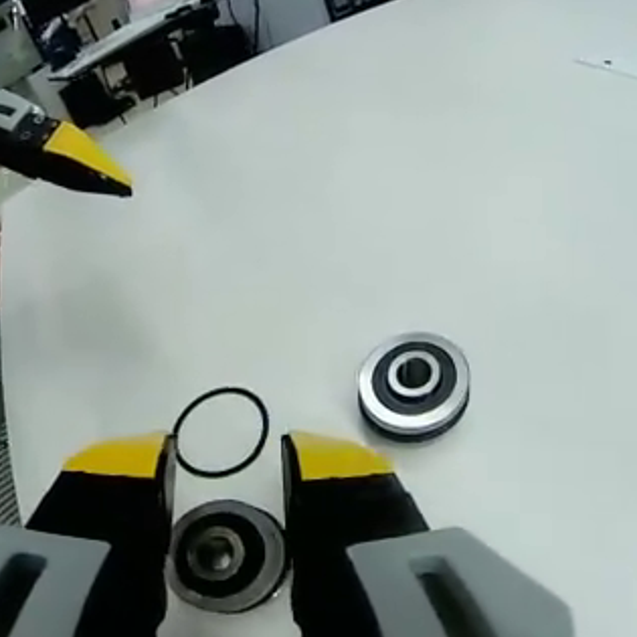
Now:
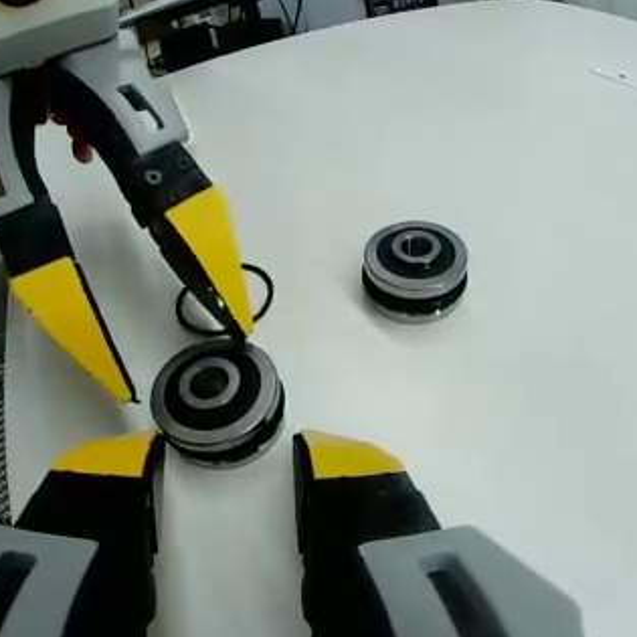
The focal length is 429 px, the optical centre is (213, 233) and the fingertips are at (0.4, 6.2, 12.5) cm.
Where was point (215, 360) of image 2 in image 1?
[219, 530]
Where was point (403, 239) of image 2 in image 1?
[398, 365]
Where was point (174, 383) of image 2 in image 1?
[183, 549]
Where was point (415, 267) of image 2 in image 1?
[413, 401]
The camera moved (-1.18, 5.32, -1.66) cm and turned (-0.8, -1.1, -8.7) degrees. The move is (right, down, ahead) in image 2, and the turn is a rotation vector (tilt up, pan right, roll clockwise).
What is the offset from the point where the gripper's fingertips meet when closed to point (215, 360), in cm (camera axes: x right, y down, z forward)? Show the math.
Match in image 1: (219, 530)
Lens distortion: too large to triangulate
Estimated depth ≈ 13.2 cm
Right of the camera ≈ 0.0 cm
Down from the camera ≈ 4.1 cm
Offset = (right, down, depth) − fingertips = (0.0, 4.1, 13.2) − (0.4, 6.2, 12.5) = (-0.4, -2.1, 0.7) cm
If I closed now, would that point be between the fingertips? no
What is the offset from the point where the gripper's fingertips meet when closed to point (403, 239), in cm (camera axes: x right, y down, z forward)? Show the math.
Match in image 1: (398, 365)
Lens distortion: too large to triangulate
Estimated depth ≈ 15.4 cm
Right of the camera ≈ 7.3 cm
Down from the camera ≈ 0.2 cm
Offset = (right, down, depth) − fingertips = (7.3, 0.2, 15.4) − (0.4, 6.2, 12.5) = (6.9, -6.0, 2.9) cm
If I closed now, would that point be between the fingertips? no
